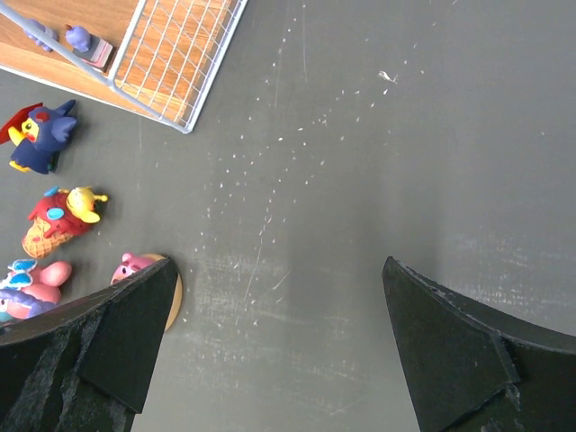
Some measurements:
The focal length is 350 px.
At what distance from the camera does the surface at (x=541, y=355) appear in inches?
Depth: 2.3 inches.

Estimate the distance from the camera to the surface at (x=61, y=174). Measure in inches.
The depth is 12.6 inches.

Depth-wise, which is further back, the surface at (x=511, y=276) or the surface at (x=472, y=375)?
The surface at (x=511, y=276), I'd say.

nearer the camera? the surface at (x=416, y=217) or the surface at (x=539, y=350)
the surface at (x=539, y=350)

